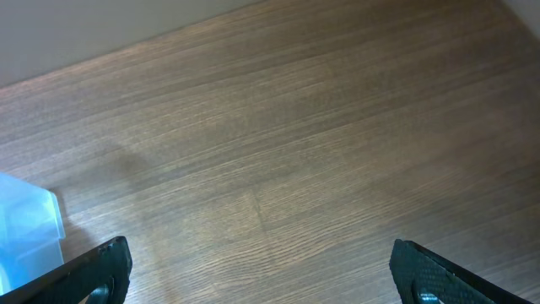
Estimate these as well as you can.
fingers to the container @ 32,233 how far
A rough figure will do. Spell it out.
=> Thirty-three centimetres
